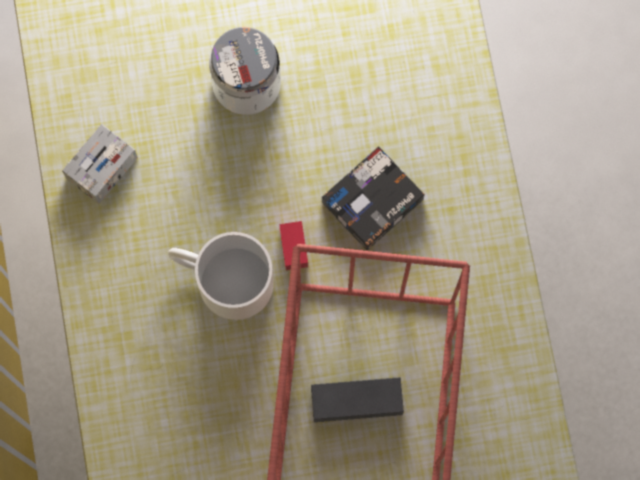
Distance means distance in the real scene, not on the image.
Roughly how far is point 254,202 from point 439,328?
255 millimetres

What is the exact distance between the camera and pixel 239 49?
2110 mm

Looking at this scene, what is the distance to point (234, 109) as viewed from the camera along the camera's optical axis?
7.137ft

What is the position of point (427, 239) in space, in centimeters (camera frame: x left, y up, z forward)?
(-12.2, 0.1, 216.3)

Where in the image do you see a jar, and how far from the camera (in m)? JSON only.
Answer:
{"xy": [245, 70], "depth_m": 2.105}

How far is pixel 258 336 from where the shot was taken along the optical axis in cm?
213.8

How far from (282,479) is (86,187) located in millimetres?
393

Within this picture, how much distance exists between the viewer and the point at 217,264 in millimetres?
2152

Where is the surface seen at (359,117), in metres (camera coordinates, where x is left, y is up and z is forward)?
(-0.045, 0.141, 2.194)

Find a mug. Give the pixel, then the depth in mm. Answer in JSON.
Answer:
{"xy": [231, 274], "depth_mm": 2150}

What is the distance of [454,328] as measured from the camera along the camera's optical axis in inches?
79.84

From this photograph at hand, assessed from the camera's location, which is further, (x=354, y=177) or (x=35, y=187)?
(x=35, y=187)

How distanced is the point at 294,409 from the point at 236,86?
1.195ft

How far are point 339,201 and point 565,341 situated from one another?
75.5cm

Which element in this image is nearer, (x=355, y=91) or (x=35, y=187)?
(x=355, y=91)

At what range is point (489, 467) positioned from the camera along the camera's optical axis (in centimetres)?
210.8

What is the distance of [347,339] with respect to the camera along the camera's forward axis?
7.014 feet

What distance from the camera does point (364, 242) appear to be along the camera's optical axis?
7.001 feet
